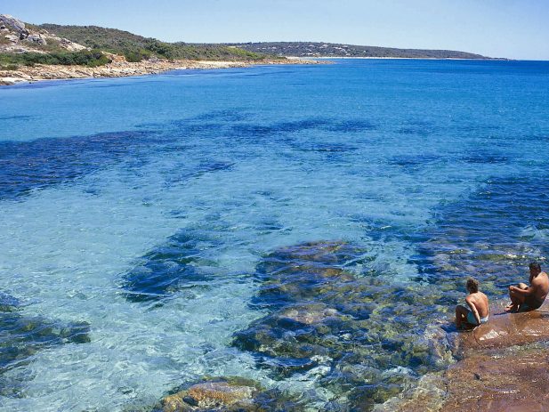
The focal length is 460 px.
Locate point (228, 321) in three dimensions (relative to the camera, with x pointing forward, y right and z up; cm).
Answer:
(1174, -118, -294)

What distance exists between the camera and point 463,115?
151ft

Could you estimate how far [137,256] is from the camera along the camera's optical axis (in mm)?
15358

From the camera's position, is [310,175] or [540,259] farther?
[310,175]

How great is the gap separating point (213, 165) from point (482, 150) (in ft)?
56.7

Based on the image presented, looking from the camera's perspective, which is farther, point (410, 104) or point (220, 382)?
point (410, 104)

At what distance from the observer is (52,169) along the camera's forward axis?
85.7 ft

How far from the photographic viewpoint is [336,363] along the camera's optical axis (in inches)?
384

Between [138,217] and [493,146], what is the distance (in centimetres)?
2420

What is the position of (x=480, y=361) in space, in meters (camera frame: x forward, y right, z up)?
(9.21, 4.08, -3.08)

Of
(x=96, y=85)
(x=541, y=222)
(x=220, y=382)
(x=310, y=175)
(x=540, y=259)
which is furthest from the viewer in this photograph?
(x=96, y=85)

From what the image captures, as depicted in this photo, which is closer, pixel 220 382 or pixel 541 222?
pixel 220 382

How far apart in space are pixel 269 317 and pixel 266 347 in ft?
4.18

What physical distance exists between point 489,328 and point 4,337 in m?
11.1

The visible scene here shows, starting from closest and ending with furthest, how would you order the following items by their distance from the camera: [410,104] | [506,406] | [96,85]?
[506,406] < [410,104] < [96,85]

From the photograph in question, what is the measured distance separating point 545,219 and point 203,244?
12733 mm

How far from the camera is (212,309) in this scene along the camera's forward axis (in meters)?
12.3

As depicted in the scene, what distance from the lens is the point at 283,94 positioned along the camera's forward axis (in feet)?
220

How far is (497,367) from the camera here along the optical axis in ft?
29.2

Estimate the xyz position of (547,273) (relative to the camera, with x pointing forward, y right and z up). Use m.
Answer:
(13.27, 7.77, -1.92)

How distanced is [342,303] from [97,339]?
240 inches

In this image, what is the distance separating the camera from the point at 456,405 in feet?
26.2

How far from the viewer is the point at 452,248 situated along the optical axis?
49.7 feet
